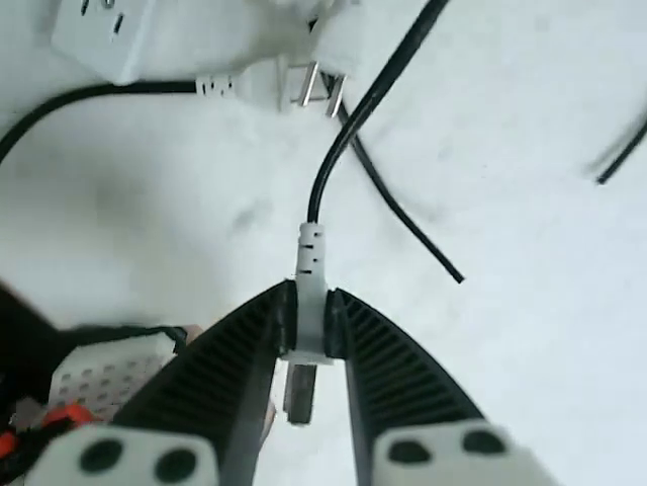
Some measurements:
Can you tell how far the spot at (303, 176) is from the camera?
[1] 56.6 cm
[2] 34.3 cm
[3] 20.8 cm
[3]
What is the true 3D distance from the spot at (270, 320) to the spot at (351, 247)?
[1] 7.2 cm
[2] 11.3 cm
[2]
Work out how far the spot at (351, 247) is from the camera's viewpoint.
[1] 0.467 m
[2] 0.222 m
[2]
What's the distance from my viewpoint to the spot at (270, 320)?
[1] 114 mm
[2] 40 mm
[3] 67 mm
[1]
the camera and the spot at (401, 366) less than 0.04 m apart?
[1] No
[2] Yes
[1]
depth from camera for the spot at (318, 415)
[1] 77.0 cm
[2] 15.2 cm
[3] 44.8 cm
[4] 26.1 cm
[4]
